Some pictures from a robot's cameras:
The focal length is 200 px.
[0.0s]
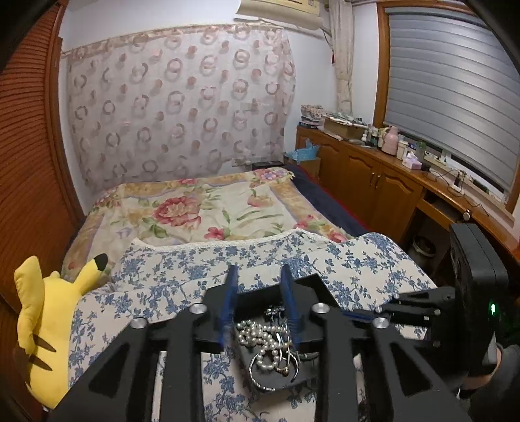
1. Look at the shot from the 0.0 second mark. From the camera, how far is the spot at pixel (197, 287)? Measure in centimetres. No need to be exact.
Seen from the camera, the spot at pixel (197, 287) lies at a depth of 30 cm.
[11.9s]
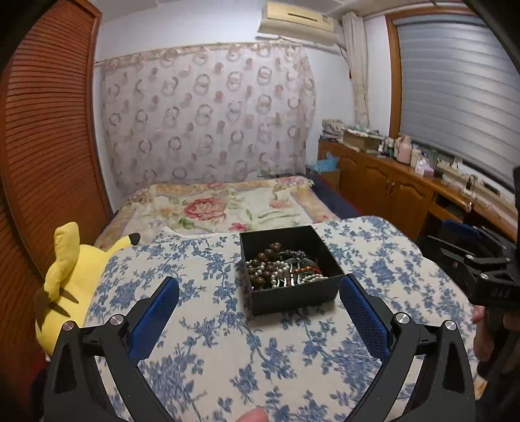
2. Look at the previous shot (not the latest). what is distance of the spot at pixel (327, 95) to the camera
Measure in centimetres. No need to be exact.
The camera sees the spot at pixel (327, 95) at a depth of 191 cm.
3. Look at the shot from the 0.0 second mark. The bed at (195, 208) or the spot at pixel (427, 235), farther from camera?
Between the bed at (195, 208) and the spot at pixel (427, 235), the greater distance from the camera belongs to the spot at pixel (427, 235).
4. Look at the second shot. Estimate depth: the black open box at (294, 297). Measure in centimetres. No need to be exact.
The black open box at (294, 297) sits 24 cm from the camera.
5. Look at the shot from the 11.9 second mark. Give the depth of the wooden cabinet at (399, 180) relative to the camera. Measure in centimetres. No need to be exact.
In camera coordinates, the wooden cabinet at (399, 180) has a depth of 121 cm.
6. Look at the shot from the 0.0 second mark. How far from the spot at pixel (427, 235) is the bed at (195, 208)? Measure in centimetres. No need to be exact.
The estimated distance from the spot at pixel (427, 235) to the bed at (195, 208) is 175 cm.
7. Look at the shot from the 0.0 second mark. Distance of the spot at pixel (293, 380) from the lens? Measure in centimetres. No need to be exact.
The range from the camera to the spot at pixel (293, 380) is 18 cm.
